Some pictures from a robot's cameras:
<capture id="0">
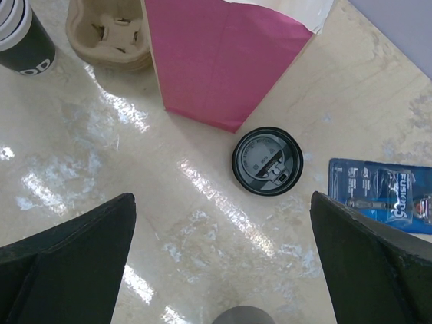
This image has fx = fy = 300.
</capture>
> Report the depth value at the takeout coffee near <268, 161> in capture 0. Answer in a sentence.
Along the camera's viewing axis, the takeout coffee near <268, 161> in capture 0 is 41.0 cm out.
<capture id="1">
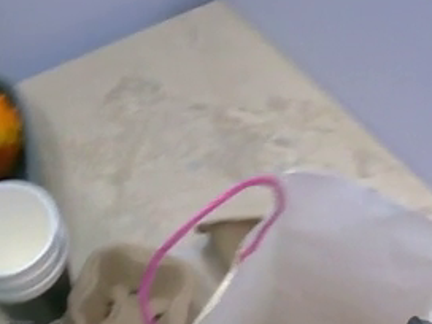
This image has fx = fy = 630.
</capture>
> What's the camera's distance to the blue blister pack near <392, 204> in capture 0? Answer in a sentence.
The camera is separated from the blue blister pack near <392, 204> in capture 0 by 44.0 cm.
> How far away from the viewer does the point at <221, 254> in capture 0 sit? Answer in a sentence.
The estimated depth of the point at <221, 254> in capture 0 from the camera is 41.4 cm.
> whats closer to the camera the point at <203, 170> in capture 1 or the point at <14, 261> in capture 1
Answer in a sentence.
Looking at the point at <203, 170> in capture 1 and the point at <14, 261> in capture 1, what sits nearer the lens is the point at <14, 261> in capture 1.
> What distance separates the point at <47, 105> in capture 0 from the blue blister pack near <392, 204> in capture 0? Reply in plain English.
Straight-line distance, the point at <47, 105> in capture 0 to the blue blister pack near <392, 204> in capture 0: 51.4 cm.
